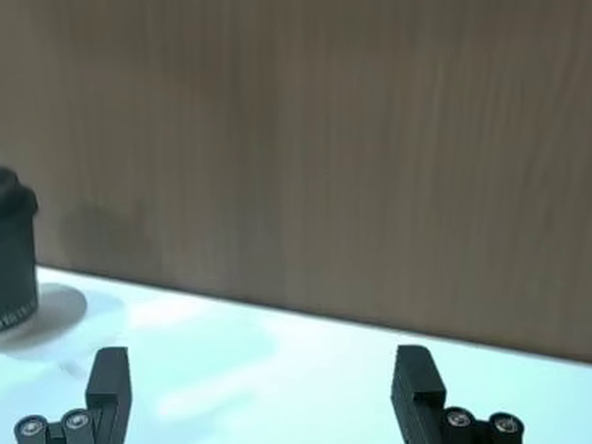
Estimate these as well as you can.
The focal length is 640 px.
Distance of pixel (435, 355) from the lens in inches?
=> 16.6
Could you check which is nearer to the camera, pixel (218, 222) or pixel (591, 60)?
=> pixel (591, 60)
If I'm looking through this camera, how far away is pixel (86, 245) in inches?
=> 19.6
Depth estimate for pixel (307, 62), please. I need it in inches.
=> 15.3
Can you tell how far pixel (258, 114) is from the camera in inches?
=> 16.2
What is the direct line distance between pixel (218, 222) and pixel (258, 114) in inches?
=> 3.5
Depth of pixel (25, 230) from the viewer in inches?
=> 15.7
